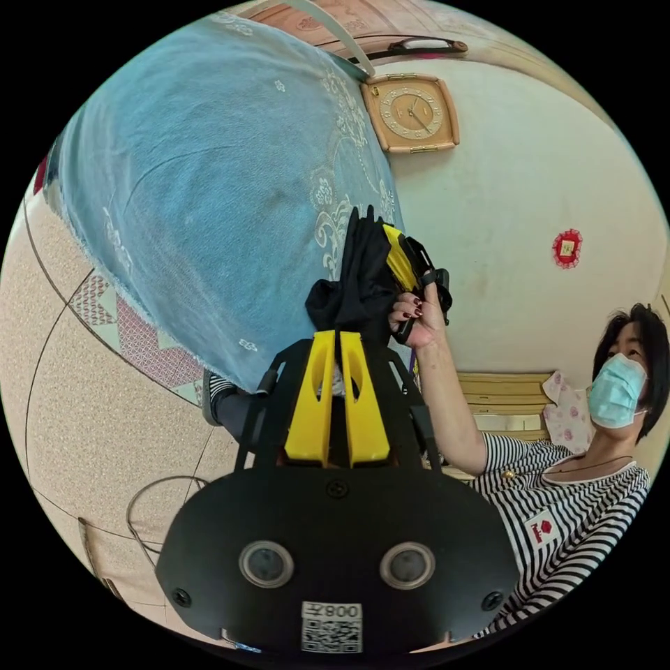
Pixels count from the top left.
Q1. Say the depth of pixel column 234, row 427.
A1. Looks like 0.418 metres.

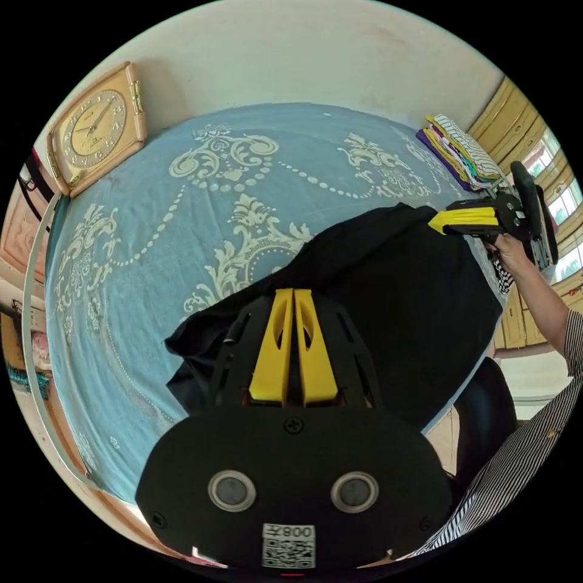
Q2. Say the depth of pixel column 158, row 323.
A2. Looks like 0.186 metres.

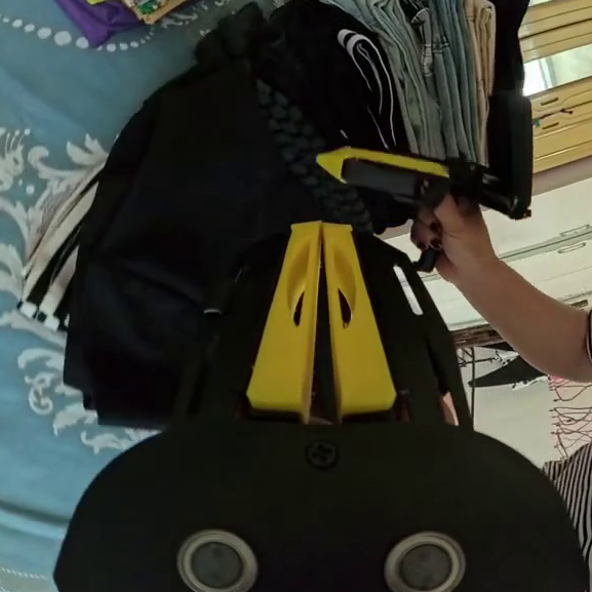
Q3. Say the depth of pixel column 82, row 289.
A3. Looks like 0.168 metres.

